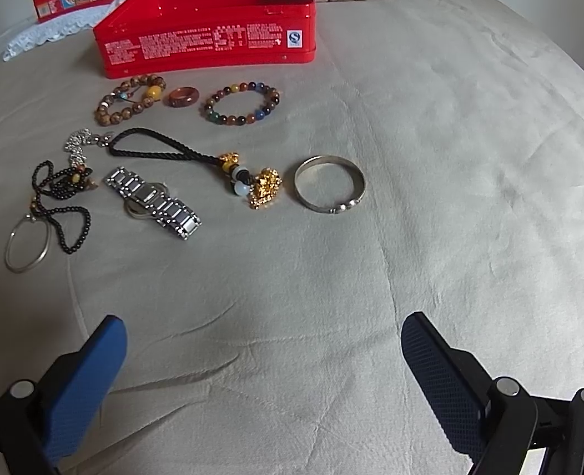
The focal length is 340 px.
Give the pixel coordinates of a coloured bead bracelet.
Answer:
[242, 100]

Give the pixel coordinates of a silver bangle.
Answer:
(331, 185)

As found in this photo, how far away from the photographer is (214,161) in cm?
23.7

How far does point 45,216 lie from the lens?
0.212m

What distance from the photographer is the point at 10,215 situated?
213 mm

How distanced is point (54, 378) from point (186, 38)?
342 millimetres

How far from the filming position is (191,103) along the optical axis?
284 mm

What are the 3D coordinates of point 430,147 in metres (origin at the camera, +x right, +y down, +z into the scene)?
(0.114, -0.071, 0.255)

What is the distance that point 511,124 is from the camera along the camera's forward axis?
284 mm

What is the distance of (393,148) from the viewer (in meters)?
0.253

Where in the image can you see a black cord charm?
[175, 151]

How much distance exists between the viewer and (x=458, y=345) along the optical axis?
0.167 meters

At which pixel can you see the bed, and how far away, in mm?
(457, 129), 270 mm

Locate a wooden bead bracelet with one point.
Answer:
(131, 99)

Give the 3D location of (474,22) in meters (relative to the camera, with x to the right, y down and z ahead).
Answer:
(0.344, -0.381, 0.465)

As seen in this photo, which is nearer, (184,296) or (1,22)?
(184,296)

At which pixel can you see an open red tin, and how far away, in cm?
[207, 31], 29.7 cm

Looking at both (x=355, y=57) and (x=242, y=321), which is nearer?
(x=242, y=321)

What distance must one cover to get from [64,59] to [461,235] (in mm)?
564

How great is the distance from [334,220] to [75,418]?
17.9 cm

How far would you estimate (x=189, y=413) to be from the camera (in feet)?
0.479

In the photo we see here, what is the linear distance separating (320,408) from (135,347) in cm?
10.1

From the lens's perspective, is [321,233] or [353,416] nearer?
[353,416]
